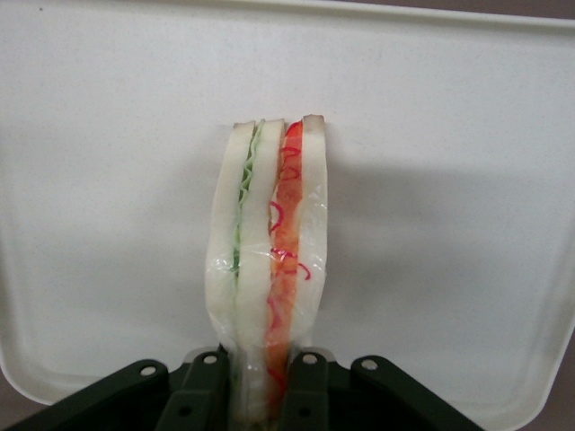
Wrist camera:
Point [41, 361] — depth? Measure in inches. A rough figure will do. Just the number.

10

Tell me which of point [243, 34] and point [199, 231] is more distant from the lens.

point [199, 231]

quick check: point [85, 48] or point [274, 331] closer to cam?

point [274, 331]

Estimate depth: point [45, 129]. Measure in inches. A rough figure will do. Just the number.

8

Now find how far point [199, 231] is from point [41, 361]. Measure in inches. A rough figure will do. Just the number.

6

